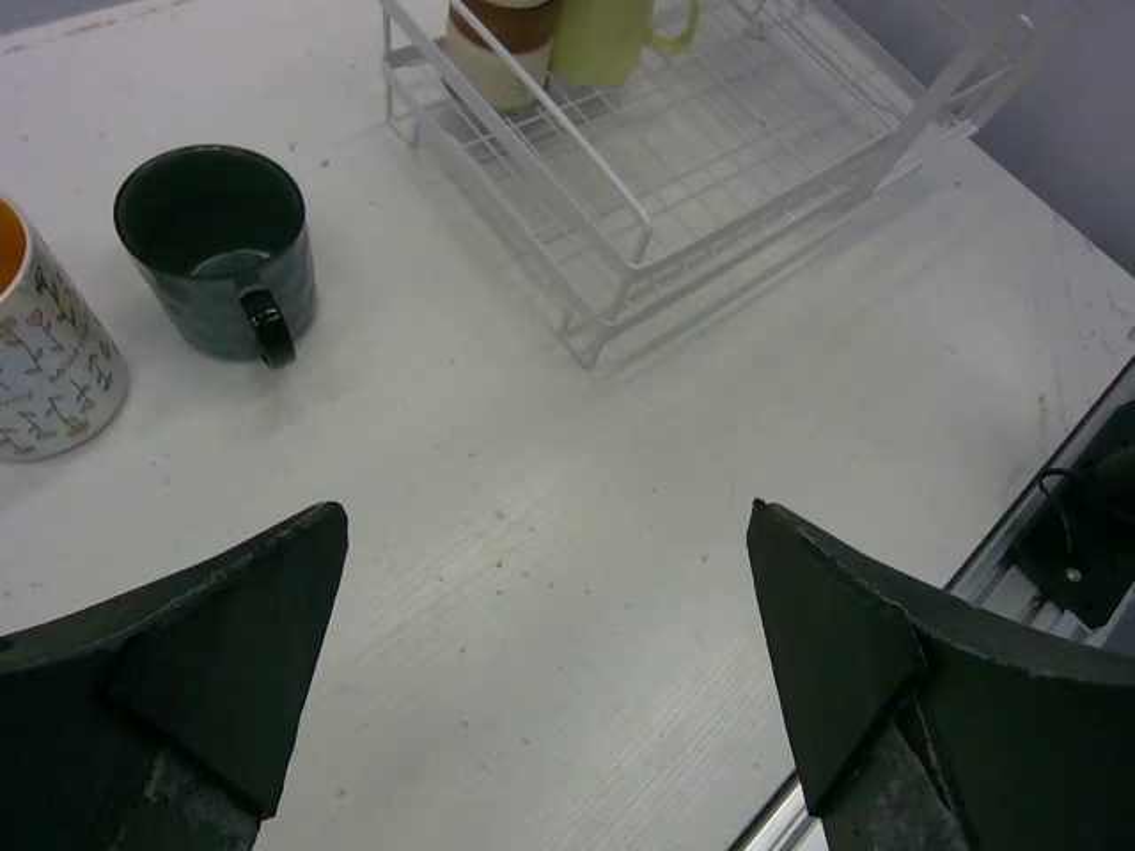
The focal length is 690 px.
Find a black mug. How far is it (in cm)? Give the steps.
Pixel: (210, 220)
Edges: (199, 145), (231, 359)
Apparent size = √((231 - 199)² + (359 - 145)²) = 216 px
Actual size ≈ 11.6 cm
Depth = focal length · actual size / apparent size = 690 · 11.6 / 216 = 37.1 cm
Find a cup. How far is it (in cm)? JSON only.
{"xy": [600, 36], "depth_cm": 47.3}
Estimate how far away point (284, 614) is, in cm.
11.7
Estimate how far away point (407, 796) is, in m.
0.333
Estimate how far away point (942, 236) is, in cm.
59.2
